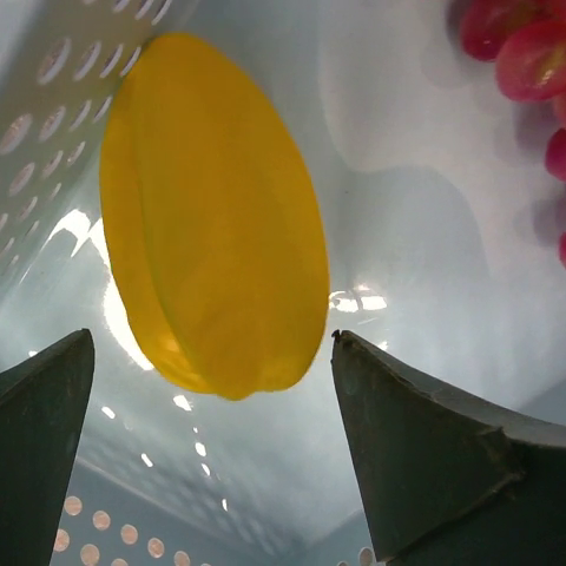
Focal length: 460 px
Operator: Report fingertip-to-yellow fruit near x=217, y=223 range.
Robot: about 4.5 cm
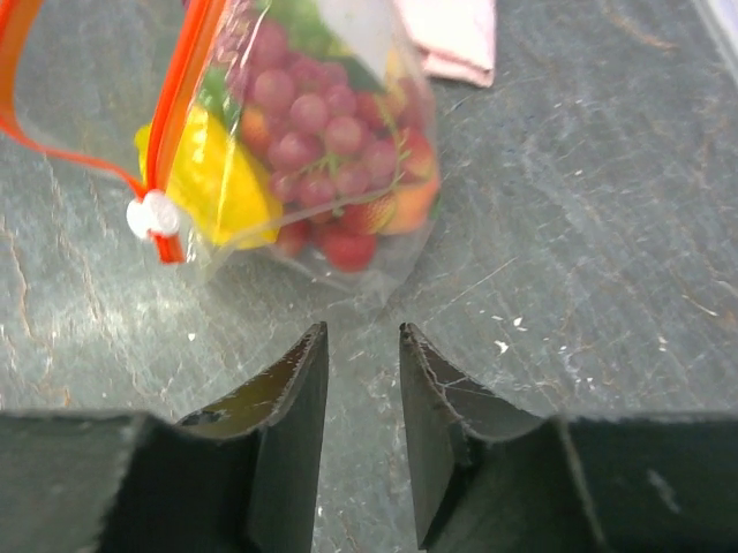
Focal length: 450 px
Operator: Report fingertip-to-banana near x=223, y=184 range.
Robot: about 12.7 cm
